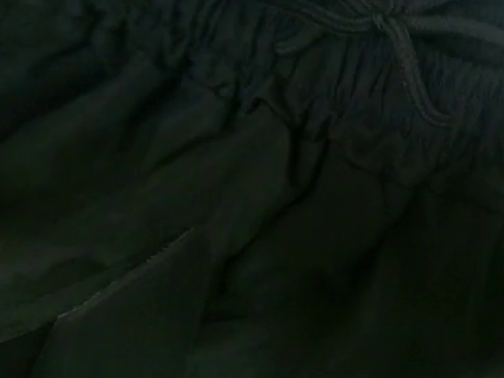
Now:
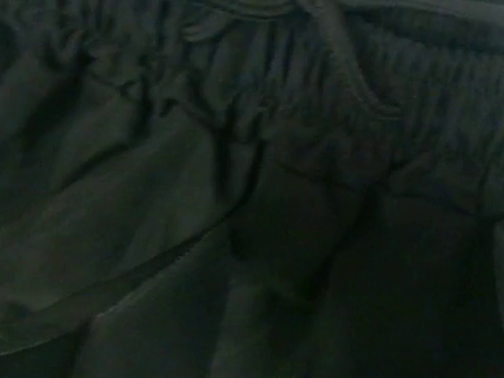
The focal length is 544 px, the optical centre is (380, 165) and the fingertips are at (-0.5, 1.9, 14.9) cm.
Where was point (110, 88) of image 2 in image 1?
[204, 88]
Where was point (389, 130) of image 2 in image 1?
[438, 136]
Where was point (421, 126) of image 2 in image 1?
[464, 134]
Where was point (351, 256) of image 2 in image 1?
[401, 242]
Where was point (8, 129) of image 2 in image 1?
[122, 117]
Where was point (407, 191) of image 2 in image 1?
[448, 189]
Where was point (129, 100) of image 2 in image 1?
[221, 99]
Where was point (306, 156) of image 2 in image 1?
[366, 154]
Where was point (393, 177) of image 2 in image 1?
[437, 176]
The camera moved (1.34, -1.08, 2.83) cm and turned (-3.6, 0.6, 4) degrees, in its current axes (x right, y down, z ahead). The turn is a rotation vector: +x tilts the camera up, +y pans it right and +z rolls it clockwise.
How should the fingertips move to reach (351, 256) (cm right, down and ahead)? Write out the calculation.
Match in image 1: (401, 242)
Lens distortion: small
Corrected for the turn = (401, 242) rotated by (3.6, -0.6, -4) degrees = (399, 206)
Disparity in y = 206 - 256 = -50 px
Pixels from centre = 206 - 165 = 41 px
Depth = (focal length * move down - pixels from centre * move ahead) / disparity = (544 * (-1.08) - 41 * 2.83) / (-50) = (-587.52 - 116.03) / (-50) = -703.55 / (-50) = 14.1 cm
Right of the camera = (x - centre x) * depth / focal length = (351 - 380) * 14.1 / 544 = -0.8 cm
Down from the camera = (y - centre y) * depth / focal length = (256 - 165) * 14.1 / 544 = 2.4 cm
Offset = (right, down, depth) - fingertips = (-0.8, 2.4, 14.1) - (-0.5, 1.9, 14.9) = (-0.3, 0.5, -0.8) cm
Between the fingers? yes
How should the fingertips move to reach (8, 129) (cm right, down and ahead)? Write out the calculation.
Match in image 1: (122, 117)
Lens distortion: small
Corrected for the turn = (122, 117) rotated by (3.6, -0.6, -4) degrees = (109, 101)
Disparity in x = 109 - 8 = 101 px
Pixels from centre = 109 - 380 = -271 px
Depth = (focal length * move right - pixels from centre * move ahead) / disparity = (544 * 1.34 - (-271) * 2.83) / 101 = (728.96 - (-766.93)) / 101 = 1495.89 / 101 = 14.8 cm
Right of the camera = (x - centre x) * depth / focal length = (8 - 380) * 14.8 / 544 = -10.1 cm
Down from the camera = (y - centre y) * depth / focal length = (129 - 165) * 14.8 / 544 = -1.0 cm
Offset = (right, down, depth) - fingertips = (-10.1, -1.0, 14.8) - (-0.5, 1.9, 14.9) = (-9.6, -2.9, -0.1) cm
Between the fingers? no
